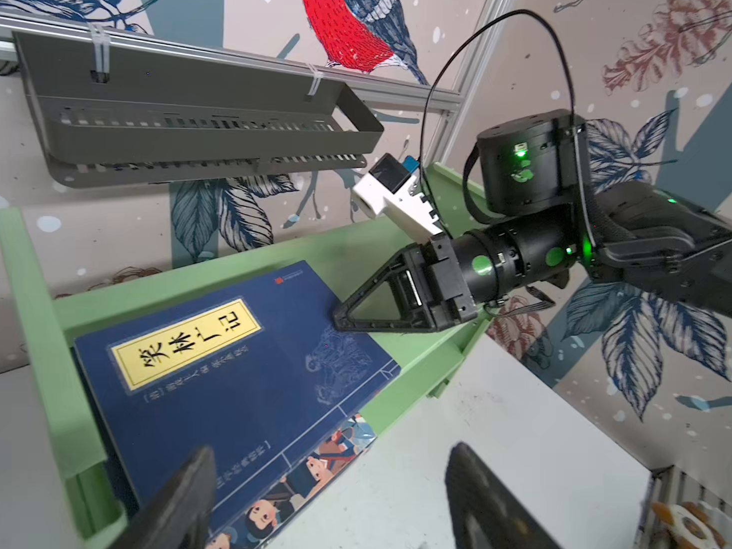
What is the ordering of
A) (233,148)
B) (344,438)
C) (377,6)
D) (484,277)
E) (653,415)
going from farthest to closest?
(653,415) > (377,6) > (344,438) > (233,148) > (484,277)

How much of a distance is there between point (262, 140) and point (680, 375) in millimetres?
818

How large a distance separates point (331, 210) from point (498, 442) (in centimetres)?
54.2

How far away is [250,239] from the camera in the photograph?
0.65m

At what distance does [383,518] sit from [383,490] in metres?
0.04

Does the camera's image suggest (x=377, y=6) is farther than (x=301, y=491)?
Yes

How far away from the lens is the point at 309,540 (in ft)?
1.39

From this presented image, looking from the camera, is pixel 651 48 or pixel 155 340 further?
pixel 651 48

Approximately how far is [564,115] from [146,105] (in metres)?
0.42

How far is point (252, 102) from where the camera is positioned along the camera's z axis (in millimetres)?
460

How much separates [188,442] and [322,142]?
13.75 inches

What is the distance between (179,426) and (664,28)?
835mm

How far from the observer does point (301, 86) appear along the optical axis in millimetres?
488

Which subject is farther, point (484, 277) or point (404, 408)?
point (404, 408)

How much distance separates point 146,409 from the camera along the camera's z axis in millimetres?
183

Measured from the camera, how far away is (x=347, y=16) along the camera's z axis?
0.54 m

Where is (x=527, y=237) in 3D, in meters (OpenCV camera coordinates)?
(0.127, -0.028, 0.285)

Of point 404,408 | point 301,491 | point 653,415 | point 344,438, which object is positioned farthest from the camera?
point 653,415

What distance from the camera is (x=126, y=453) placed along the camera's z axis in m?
0.17

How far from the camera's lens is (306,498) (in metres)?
0.32

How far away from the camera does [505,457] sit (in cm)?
61.8

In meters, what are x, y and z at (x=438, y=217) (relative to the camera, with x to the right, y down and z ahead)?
(0.059, -0.046, 0.295)

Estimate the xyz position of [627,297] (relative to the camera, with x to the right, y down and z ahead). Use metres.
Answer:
(0.495, 0.039, 0.709)
